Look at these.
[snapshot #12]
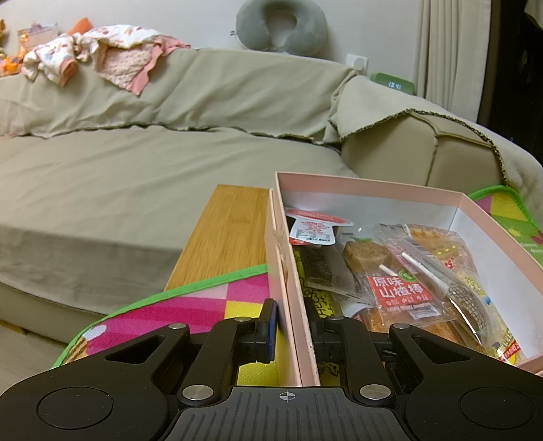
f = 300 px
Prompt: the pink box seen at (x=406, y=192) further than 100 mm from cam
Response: yes

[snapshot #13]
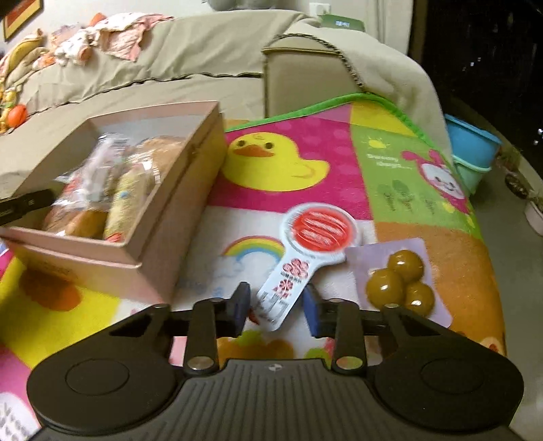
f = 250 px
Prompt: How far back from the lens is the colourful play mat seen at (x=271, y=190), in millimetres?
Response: Its depth is about 246 mm.

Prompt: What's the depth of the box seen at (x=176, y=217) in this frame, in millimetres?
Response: The depth is 167 mm.

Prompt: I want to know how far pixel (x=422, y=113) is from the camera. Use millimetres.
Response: 307 mm, roughly.

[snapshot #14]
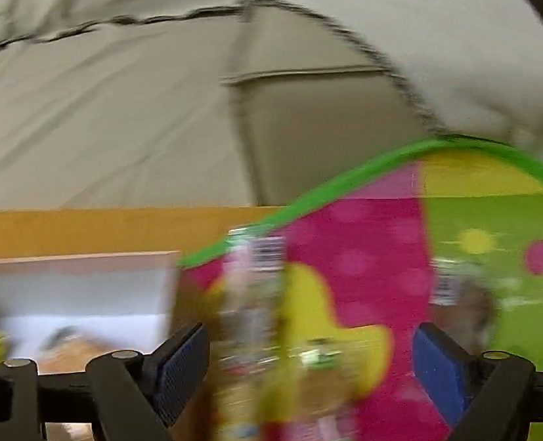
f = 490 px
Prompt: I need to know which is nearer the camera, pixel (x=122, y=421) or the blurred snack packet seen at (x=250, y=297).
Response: Pixel (x=122, y=421), I think.

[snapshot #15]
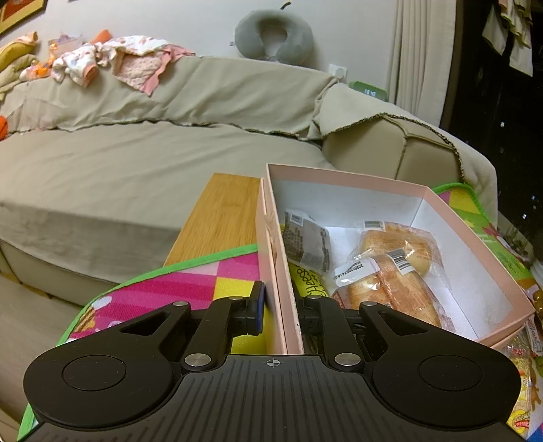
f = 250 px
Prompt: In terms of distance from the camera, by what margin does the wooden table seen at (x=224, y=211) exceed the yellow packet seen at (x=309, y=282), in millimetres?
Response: 126 mm more distance.

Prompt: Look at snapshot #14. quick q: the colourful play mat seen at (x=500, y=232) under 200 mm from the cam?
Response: no

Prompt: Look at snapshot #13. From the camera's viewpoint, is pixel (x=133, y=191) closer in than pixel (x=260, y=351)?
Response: no

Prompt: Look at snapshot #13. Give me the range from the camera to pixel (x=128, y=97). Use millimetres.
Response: Maybe 693 mm.

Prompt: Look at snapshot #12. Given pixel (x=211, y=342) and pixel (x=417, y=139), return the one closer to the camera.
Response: Should be pixel (x=211, y=342).

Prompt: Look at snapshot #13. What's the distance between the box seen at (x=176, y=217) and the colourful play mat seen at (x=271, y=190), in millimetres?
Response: It's about 106 mm.

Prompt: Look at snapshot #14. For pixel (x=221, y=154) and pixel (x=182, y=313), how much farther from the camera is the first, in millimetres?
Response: It's 271 mm deeper.

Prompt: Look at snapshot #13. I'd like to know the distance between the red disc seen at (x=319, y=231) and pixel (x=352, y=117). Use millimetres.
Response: I'd say 243 mm.

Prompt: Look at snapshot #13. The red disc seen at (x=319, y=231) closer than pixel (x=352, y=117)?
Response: yes

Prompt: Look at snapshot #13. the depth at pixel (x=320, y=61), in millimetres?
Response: 291 mm, roughly.

